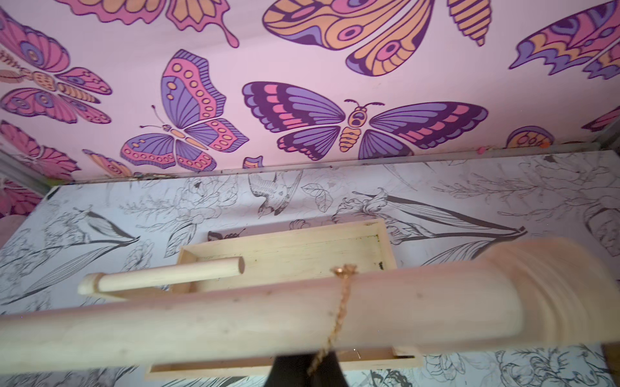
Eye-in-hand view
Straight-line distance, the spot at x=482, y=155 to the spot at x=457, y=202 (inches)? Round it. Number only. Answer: 4
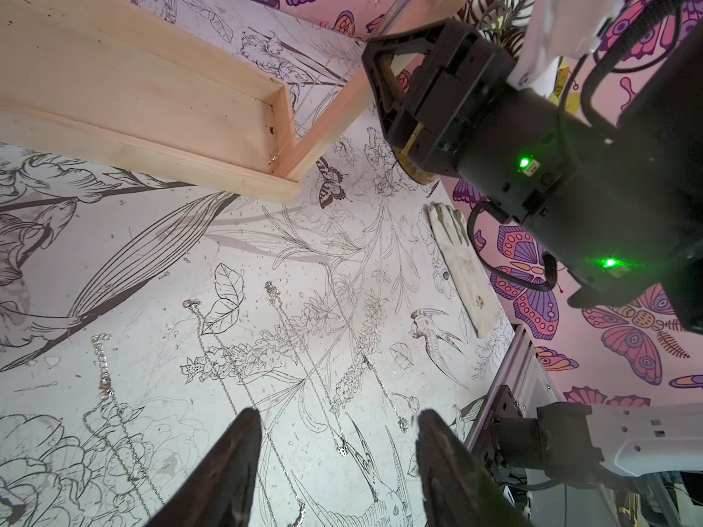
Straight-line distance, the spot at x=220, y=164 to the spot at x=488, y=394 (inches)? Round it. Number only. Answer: 21
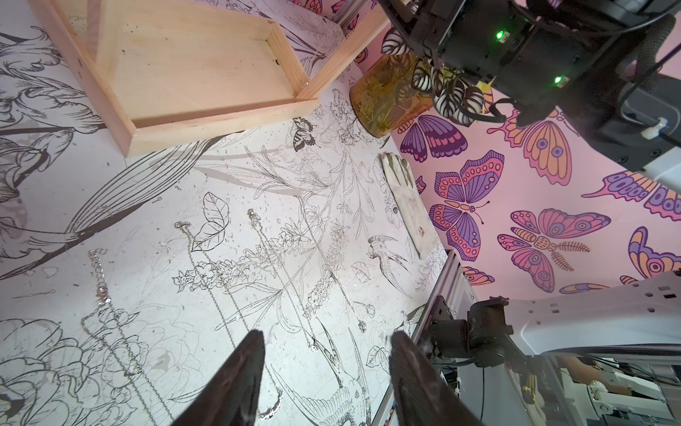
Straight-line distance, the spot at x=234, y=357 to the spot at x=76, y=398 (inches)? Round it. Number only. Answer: 7
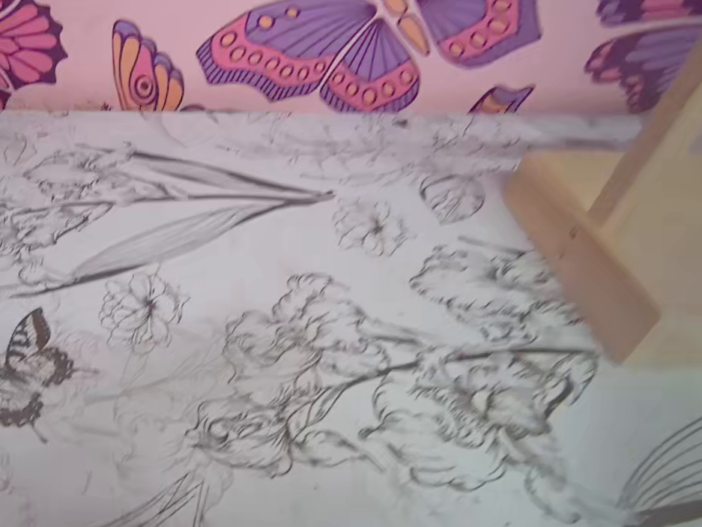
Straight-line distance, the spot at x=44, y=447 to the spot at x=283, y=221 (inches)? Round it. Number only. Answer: 9
